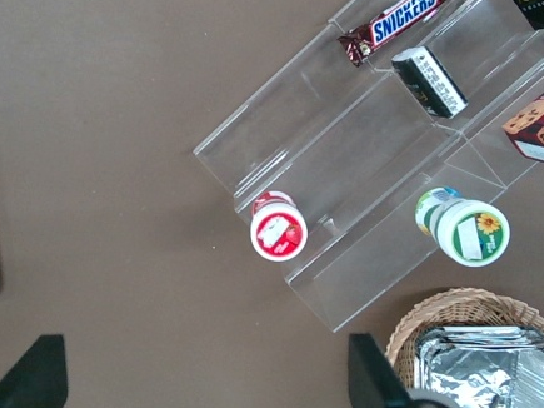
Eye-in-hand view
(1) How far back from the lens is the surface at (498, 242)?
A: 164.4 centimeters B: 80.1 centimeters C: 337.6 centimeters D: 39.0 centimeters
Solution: D
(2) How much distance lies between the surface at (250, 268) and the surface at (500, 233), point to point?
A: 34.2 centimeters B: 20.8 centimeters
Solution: A
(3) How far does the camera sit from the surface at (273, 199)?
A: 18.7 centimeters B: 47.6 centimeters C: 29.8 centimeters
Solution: B
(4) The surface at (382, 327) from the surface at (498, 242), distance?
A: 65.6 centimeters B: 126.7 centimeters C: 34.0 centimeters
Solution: C
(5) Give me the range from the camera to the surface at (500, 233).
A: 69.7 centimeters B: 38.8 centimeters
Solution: B
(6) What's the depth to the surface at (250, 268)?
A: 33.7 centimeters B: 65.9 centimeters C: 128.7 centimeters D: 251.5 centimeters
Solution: B
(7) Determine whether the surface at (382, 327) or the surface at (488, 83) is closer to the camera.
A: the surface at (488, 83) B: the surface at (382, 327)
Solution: A
